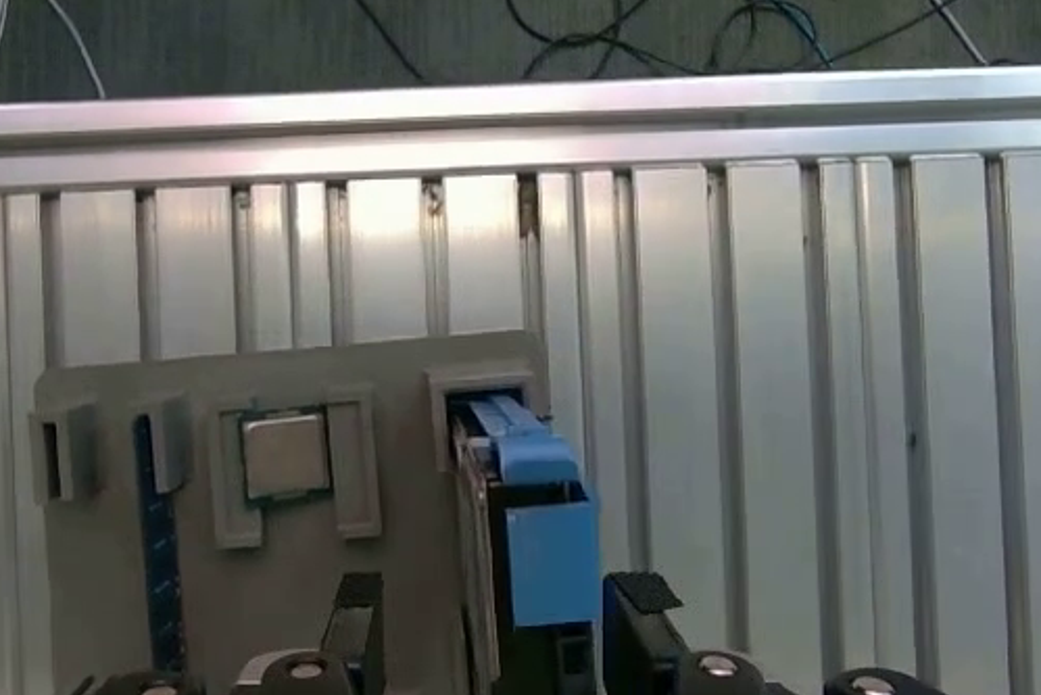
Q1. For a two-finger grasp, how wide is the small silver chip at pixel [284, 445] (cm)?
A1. 3.1 centimeters

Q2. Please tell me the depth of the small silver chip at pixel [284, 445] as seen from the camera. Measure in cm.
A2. 32.4 centimeters

